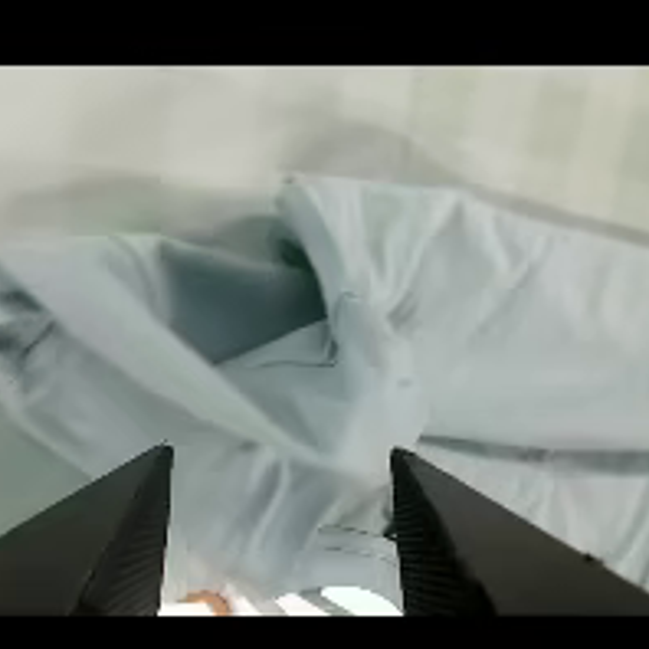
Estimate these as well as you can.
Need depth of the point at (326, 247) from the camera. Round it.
14in
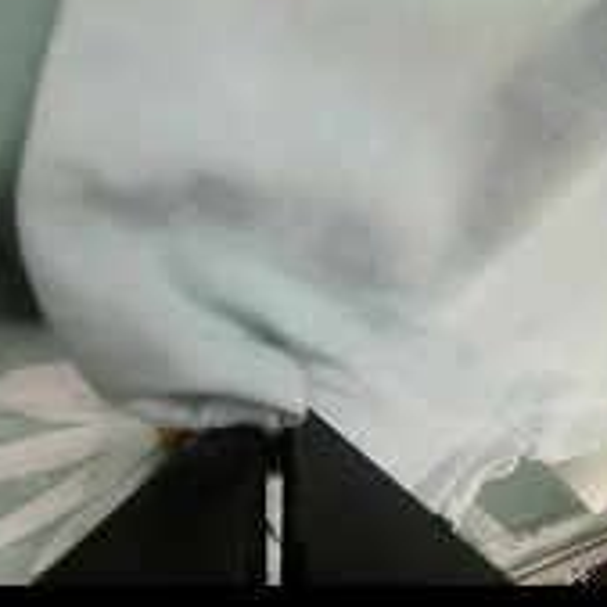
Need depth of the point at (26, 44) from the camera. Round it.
4in
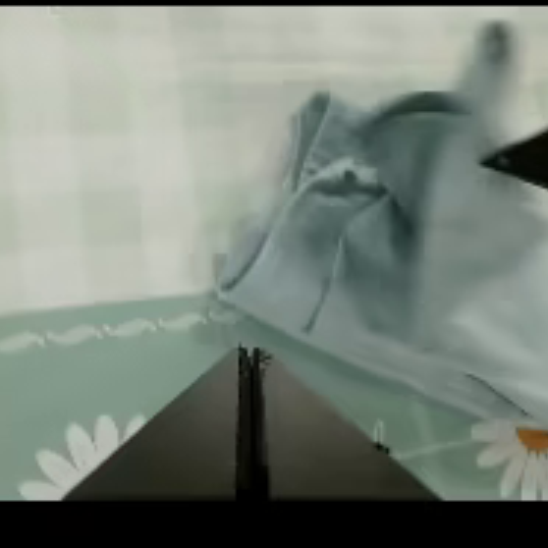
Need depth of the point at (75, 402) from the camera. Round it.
17in
